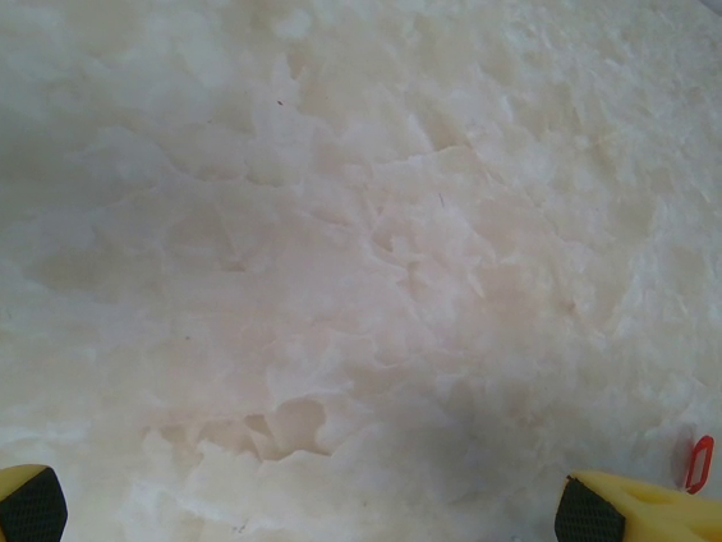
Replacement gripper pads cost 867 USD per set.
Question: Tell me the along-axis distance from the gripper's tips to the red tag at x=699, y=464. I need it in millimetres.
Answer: 216 millimetres

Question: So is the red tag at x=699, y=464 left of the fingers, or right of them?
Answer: right

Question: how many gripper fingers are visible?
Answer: Two gripper fingers are visible.

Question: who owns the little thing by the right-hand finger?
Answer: I can't tell who owns it from a photo.

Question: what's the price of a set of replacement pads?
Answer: A set costs 867 USD.

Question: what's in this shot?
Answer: A pale, marble-look surface seen from above, with yellow and black gripper fingers at the bottom corners and a small red loop-shaped item near the right edge.

